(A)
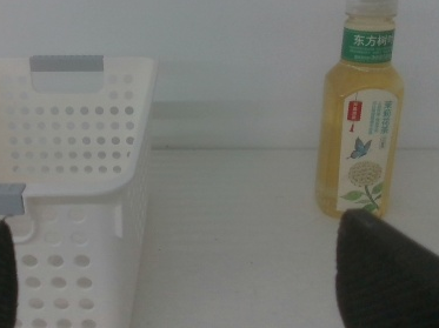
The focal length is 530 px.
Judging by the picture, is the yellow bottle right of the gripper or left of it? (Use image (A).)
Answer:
right
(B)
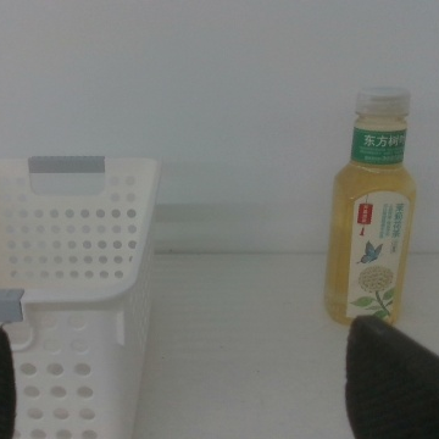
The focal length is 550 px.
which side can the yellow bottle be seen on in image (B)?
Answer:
right
